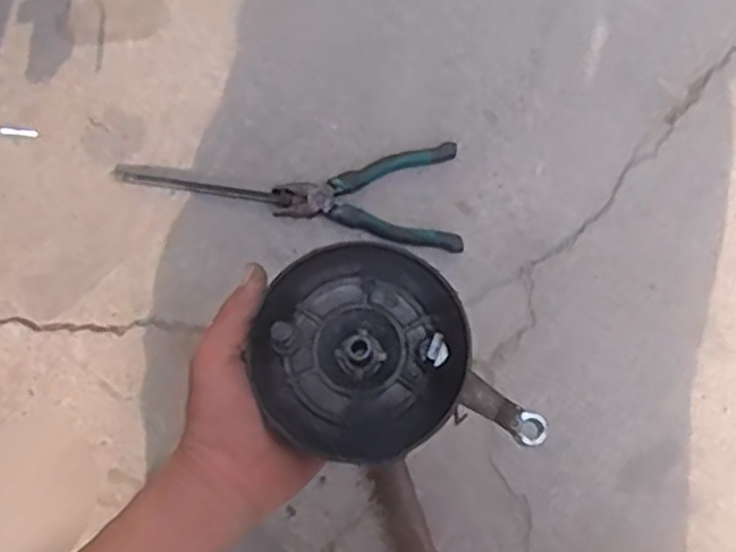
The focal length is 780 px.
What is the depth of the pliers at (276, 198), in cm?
80.9
